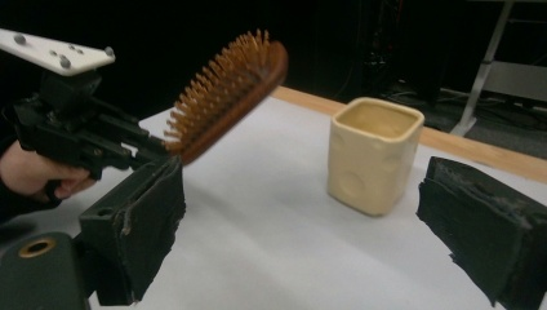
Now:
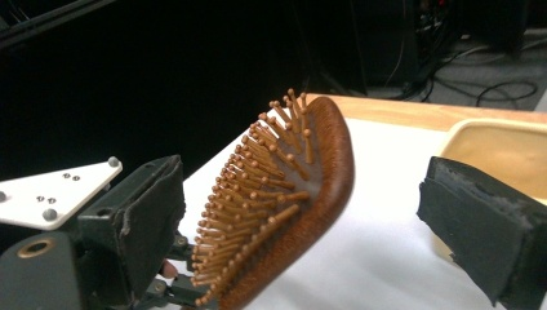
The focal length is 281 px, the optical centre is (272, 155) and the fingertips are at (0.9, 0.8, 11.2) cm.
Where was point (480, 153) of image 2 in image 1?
[369, 125]
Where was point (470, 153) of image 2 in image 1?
[363, 124]
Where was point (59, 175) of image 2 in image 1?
[67, 45]
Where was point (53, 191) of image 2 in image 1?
[63, 52]
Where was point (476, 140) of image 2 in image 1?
[368, 115]
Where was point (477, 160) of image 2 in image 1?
[367, 130]
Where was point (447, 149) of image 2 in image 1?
[343, 115]
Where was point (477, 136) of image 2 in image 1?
[369, 112]
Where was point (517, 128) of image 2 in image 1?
[391, 108]
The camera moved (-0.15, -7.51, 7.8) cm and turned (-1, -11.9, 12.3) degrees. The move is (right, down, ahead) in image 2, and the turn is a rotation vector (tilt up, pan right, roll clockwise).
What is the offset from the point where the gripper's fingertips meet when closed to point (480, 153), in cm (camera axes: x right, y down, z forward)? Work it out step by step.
In image 1: (369, 125)
Lens distortion: small
Without the rotation = (369, 125) rotated by (1, 11.9, -12.3) degrees = (430, 88)
Parallax in y = 88 − 153 = -65 px
Pixels from centre = 88 − 155 = -67 px
Depth = (focal length × move down − pixels from centre × move ahead) ÷ parallax = (281 × (-7.51) − (-67) × 7.8) ÷ (-65) = (-2110.31 − (-522.6)) ÷ (-65) = -1587.71 ÷ (-65) = 24.4 cm
Right of the camera ≈ 18.3 cm
Down from the camera ≈ -0.2 cm
Offset = (right, down, depth) − fingertips = (18.3, -0.2, 24.4) − (0.9, 0.8, 11.2) = (17.4, -1.0, 13.2) cm
Is that point where the fingertips would close? no
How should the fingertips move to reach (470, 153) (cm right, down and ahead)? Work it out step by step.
In image 1: (363, 124)
Lens distortion: small
Without the rotation = (363, 124) rotated by (1, 11.9, -12.3) degrees = (423, 89)
Parallax in y = 89 − 153 = -64 px
Pixels from centre = 89 − 155 = -66 px
Depth = (focal length × move down − pixels from centre × move ahead) ÷ parallax = (281 × (-7.51) − (-66) × 7.8) ÷ (-64) = (-2110.31 − (-514.8)) ÷ (-64) = -1595.51 ÷ (-64) = 24.9 cm
Right of the camera ≈ 17.7 cm
Down from the camera ≈ -0.2 cm
Offset = (right, down, depth) − fingertips = (17.7, -0.2, 24.9) − (0.9, 0.8, 11.2) = (16.8, -1.0, 13.7) cm
Is that point where the fingertips would close? no
